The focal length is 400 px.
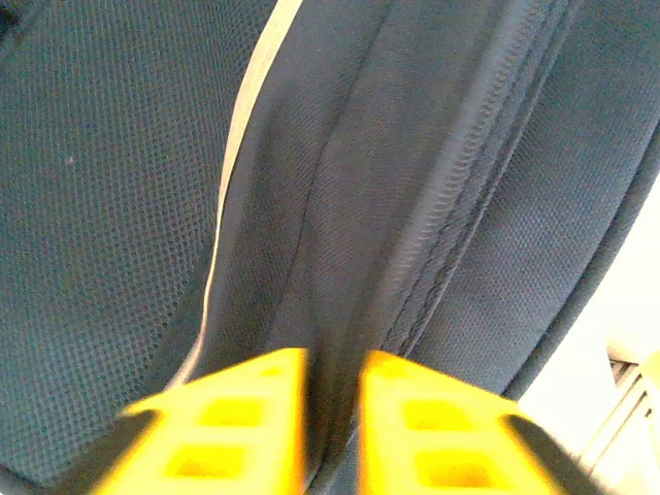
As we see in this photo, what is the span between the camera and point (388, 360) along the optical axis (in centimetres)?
8.4

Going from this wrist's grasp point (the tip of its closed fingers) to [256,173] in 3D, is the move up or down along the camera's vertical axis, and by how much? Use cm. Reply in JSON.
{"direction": "up", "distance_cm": 5.4}

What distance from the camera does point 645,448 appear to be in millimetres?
581

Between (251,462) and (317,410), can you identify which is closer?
(251,462)

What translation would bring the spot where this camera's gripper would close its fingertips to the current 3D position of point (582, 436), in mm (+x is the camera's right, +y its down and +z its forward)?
(322, 211, 409)

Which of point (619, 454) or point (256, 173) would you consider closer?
point (256, 173)

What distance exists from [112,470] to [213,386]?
0.075 feet

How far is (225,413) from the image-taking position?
73 mm

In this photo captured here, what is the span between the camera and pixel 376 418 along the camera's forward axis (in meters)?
0.064

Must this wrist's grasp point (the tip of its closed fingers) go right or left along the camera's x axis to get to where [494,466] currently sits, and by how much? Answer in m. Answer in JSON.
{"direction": "right", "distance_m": 0.022}

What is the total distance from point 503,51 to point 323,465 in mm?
91

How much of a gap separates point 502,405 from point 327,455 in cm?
3.6

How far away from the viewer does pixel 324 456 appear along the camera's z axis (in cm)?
8.1

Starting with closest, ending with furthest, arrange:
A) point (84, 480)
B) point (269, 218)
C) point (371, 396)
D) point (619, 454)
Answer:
1. point (84, 480)
2. point (371, 396)
3. point (269, 218)
4. point (619, 454)

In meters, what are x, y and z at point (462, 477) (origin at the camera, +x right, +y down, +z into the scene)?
(0.020, 0.035, 0.060)

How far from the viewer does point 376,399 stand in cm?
7.0

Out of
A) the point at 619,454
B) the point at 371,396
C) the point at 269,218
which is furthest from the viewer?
the point at 619,454

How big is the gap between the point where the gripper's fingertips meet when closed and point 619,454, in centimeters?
65.3

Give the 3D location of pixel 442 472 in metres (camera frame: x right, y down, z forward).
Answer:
(0.017, 0.034, 0.060)

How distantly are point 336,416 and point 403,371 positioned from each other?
0.055ft

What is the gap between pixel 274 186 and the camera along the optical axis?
0.133 meters

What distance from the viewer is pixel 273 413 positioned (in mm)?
66

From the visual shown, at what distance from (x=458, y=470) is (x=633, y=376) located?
26.70 inches

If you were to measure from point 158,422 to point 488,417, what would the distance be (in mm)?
52

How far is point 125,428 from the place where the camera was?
0.061 metres

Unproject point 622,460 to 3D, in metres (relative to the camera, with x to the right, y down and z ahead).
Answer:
(0.408, 0.296, 0.550)

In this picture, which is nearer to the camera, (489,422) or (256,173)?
(489,422)
